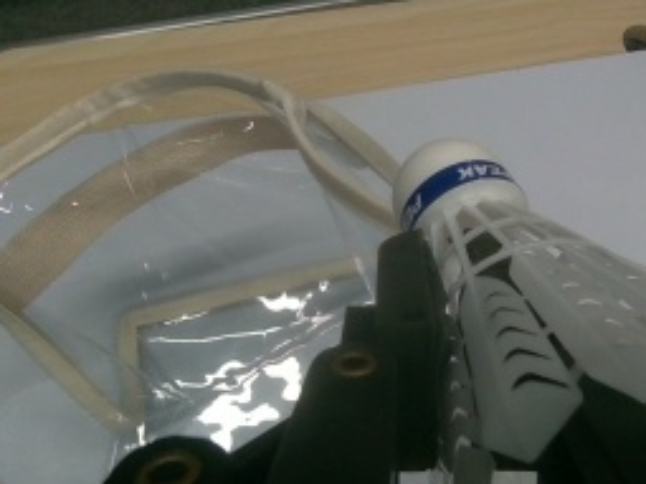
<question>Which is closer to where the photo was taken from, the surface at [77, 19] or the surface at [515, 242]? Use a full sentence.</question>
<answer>Between the surface at [515, 242] and the surface at [77, 19], the nearer to the camera turns out to be the surface at [515, 242].</answer>
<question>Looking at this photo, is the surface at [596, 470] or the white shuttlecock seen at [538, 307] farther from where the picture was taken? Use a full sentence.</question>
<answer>Comparing the surface at [596, 470] with the white shuttlecock seen at [538, 307], the object at greater depth is the white shuttlecock seen at [538, 307].</answer>
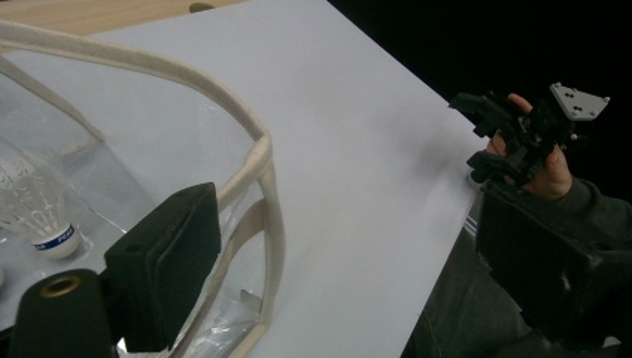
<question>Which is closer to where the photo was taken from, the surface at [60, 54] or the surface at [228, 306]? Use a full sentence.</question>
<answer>Between the surface at [228, 306] and the surface at [60, 54], the nearer to the camera turns out to be the surface at [60, 54].</answer>
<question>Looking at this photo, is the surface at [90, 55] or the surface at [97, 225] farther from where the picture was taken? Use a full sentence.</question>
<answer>Comparing the surface at [90, 55] with the surface at [97, 225], the object at greater depth is the surface at [97, 225].</answer>
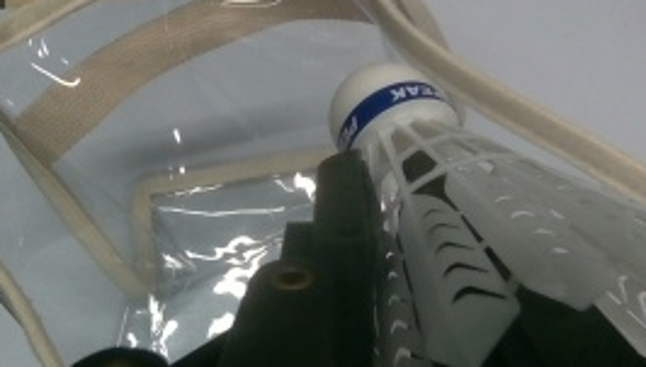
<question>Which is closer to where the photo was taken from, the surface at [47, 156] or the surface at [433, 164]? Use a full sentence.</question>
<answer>Between the surface at [433, 164] and the surface at [47, 156], the nearer to the camera turns out to be the surface at [433, 164].</answer>
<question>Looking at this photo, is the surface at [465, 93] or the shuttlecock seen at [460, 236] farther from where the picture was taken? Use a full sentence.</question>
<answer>Comparing the surface at [465, 93] with the shuttlecock seen at [460, 236], the object at greater depth is the surface at [465, 93].</answer>
